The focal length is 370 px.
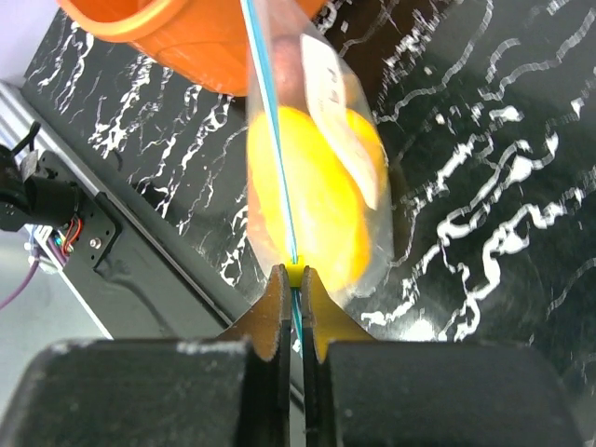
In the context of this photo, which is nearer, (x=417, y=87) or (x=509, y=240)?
(x=509, y=240)

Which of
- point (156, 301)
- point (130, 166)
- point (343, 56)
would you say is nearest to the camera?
point (343, 56)

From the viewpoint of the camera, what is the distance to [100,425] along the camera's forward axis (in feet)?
0.097

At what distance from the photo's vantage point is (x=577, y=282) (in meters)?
0.277

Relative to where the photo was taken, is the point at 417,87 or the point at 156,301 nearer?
the point at 417,87

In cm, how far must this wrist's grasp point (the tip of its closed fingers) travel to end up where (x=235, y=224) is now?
26.3

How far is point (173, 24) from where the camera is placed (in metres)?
0.262

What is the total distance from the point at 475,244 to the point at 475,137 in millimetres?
93

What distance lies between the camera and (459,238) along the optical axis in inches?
12.31

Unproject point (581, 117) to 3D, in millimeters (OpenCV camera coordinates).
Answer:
(222, -87, 286)

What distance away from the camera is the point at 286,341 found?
77mm

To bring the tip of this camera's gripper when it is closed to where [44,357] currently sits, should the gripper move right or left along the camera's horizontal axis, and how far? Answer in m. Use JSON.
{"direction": "left", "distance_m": 0.022}

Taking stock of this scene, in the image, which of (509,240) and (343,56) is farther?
(343,56)

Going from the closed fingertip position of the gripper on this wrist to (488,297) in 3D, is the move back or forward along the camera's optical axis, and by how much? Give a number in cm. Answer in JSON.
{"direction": "forward", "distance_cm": 15.1}

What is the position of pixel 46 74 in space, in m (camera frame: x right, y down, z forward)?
(-0.401, -0.241, 0.565)

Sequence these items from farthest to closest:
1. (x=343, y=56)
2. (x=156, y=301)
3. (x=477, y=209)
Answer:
(x=156, y=301) > (x=343, y=56) > (x=477, y=209)

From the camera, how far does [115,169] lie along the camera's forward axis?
484 millimetres

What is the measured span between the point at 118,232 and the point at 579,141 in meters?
0.494

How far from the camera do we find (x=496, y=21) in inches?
12.50

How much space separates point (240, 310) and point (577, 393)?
0.300m

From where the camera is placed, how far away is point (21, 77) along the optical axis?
613 millimetres

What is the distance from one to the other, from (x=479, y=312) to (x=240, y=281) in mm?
232

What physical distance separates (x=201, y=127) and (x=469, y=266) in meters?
0.328

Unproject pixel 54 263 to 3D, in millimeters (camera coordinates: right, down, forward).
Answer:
(-349, 50, 509)

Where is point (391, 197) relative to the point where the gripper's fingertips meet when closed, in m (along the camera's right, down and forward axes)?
(0.085, -0.047, 0.190)

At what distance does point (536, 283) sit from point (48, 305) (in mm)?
589

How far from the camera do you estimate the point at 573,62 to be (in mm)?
292
